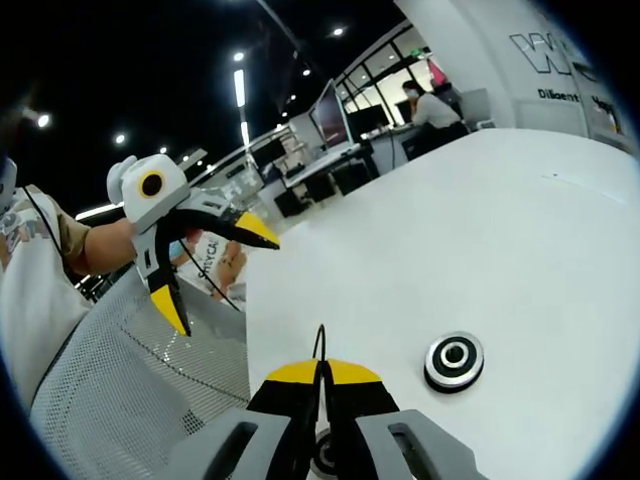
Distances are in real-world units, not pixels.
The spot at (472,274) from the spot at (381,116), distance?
96.4 inches
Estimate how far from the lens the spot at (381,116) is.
81.4 inches
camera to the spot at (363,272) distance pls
10.2 inches
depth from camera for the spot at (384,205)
16.1 inches
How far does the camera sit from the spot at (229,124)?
129.1 inches
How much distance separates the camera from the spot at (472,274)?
6.6 inches
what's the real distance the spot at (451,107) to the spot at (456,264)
86.3 inches
